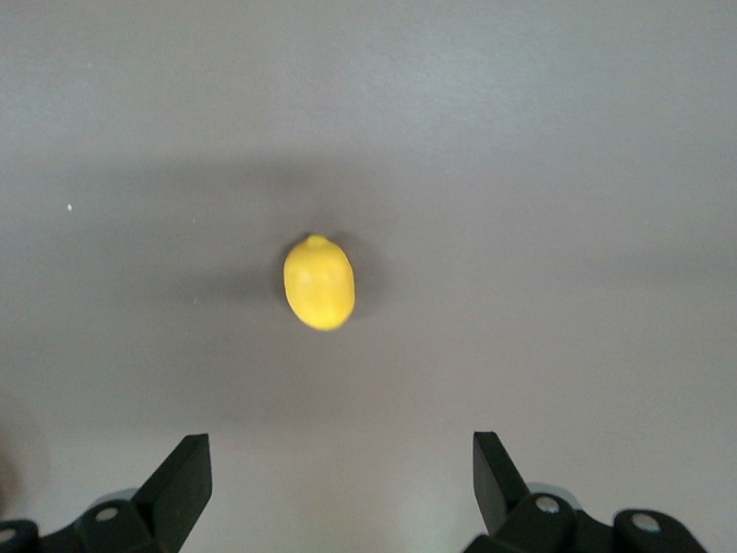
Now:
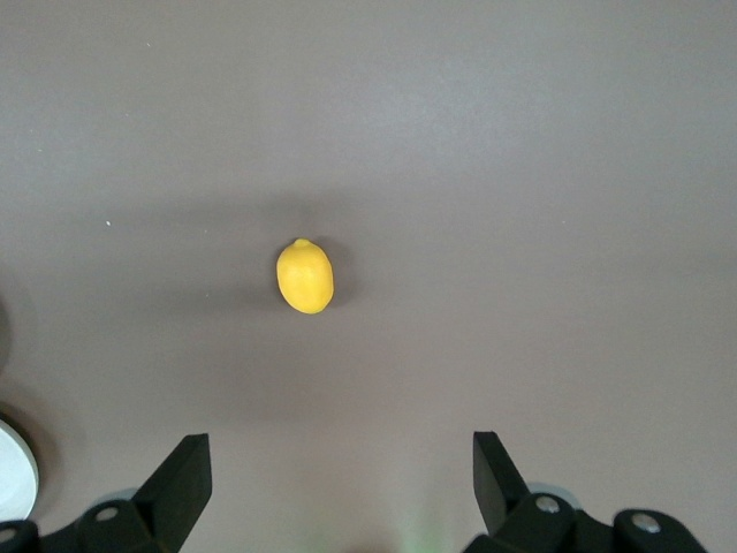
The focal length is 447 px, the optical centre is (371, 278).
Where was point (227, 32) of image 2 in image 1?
out of view
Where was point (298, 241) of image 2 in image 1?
[313, 238]
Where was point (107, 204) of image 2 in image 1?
[68, 183]
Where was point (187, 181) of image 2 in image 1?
[169, 156]
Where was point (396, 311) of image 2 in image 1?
[430, 325]
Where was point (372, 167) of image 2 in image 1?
[409, 144]
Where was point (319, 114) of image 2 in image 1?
[343, 72]
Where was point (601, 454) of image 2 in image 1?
[661, 495]
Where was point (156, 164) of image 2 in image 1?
[129, 132]
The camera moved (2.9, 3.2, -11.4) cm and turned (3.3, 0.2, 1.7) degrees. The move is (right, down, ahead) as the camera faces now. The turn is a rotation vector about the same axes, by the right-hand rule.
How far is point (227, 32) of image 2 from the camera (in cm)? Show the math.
Match in image 1: out of view, so can't triangulate
Depth: about 48.7 cm
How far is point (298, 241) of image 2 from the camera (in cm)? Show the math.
Match in image 1: (313, 238)
Lens distortion: small
Without the rotation = (313, 238) rotated by (-3.3, -0.2, -1.7) degrees = (311, 266)
Disparity in y = 266 - 241 = 25 px
Pixels from centre = 266 - 278 = -12 px
Depth = (focal length * move down - pixels from centre * move ahead) / disparity = (447 * 3.2 - (-12) * (-11.4)) / 25 = (1430.4 - 136.8) / 25 = 1293.6 / 25 = 51.7 cm
